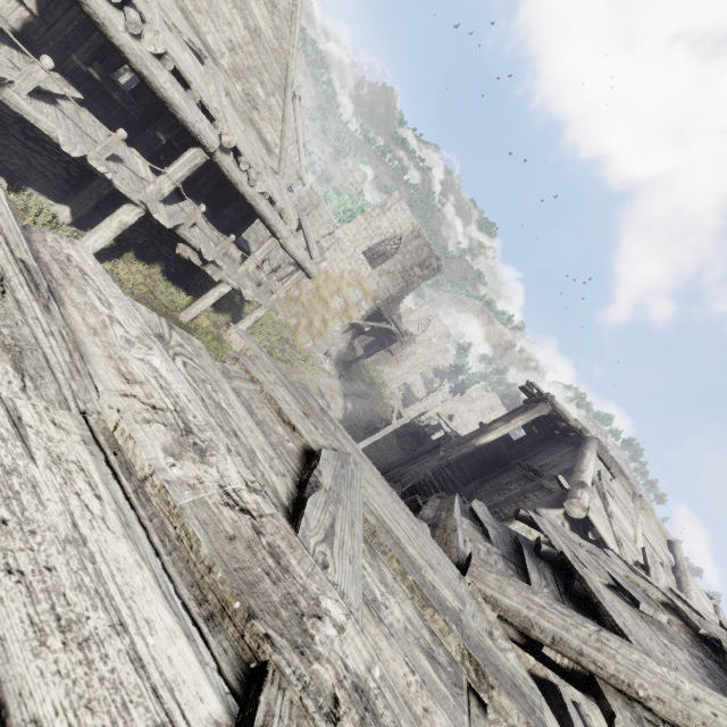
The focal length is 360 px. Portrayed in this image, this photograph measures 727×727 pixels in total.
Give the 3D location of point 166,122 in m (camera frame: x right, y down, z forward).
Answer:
(-5.34, -6.54, 9.84)

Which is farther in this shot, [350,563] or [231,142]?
[231,142]

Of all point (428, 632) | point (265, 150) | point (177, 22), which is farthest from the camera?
point (265, 150)

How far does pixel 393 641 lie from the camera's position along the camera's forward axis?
1.85 meters

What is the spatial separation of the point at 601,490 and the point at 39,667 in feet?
47.1

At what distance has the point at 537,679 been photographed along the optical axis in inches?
209

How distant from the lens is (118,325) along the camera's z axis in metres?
1.77

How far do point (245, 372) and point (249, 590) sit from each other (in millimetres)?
1975

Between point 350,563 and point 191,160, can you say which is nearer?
point 350,563

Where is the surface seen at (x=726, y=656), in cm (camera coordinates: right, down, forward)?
(478, 385, 479)

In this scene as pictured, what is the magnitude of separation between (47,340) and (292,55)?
12.9 meters

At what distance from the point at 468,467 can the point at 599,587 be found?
52.3 ft

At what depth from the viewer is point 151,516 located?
1232 millimetres

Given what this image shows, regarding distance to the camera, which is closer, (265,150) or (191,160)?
(191,160)

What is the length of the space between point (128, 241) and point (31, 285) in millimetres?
13482

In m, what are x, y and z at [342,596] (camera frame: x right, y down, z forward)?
(-0.09, 1.04, 1.62)

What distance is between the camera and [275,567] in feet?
4.45

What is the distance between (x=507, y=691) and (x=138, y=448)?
2561 millimetres

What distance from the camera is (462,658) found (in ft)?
7.44

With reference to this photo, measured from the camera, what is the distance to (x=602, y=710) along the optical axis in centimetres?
318

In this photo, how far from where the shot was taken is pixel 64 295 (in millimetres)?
1636

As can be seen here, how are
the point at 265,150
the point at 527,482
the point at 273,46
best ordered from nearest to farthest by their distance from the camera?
1. the point at 273,46
2. the point at 265,150
3. the point at 527,482

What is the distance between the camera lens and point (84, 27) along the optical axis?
26.0 ft
